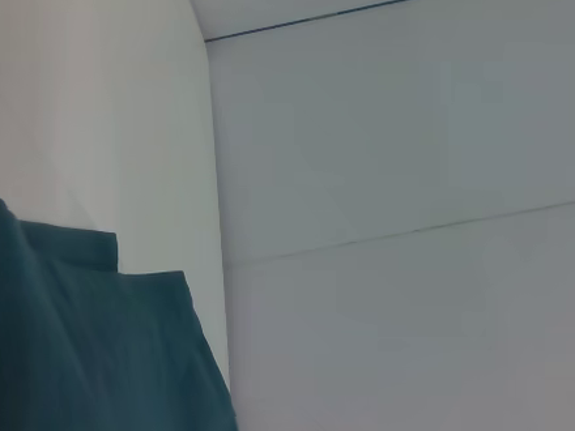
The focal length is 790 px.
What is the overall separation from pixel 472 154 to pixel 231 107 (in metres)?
0.35

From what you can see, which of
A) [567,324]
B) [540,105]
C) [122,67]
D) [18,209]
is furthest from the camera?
[540,105]

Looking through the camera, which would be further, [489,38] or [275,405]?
[489,38]

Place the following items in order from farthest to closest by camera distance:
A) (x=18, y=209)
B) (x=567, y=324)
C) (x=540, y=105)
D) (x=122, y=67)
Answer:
(x=540, y=105)
(x=567, y=324)
(x=122, y=67)
(x=18, y=209)

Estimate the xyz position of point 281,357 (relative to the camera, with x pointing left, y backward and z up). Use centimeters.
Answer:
(0.7, -92.8, -16.6)

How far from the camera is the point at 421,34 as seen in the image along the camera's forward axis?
3.719 feet

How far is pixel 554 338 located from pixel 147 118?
1.619 ft

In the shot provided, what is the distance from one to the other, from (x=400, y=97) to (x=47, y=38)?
2.121 ft

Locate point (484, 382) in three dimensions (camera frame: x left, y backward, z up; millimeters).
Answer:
(-211, -862, -180)

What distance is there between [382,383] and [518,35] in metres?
0.53

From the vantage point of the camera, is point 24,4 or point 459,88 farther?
point 459,88

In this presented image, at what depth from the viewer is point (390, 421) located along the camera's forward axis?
2.826 ft

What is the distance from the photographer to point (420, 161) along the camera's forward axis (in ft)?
3.36

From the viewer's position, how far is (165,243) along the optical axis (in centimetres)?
72.6

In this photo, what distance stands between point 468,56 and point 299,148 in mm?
264

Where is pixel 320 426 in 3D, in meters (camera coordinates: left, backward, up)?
(-0.036, -0.876, -0.232)

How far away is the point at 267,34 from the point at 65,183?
742mm

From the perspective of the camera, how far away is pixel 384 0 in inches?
45.83

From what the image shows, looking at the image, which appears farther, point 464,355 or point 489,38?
point 489,38

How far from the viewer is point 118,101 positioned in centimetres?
65.5

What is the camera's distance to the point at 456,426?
2.767 ft

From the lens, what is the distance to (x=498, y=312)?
89.7cm

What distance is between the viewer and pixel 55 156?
1.617 feet
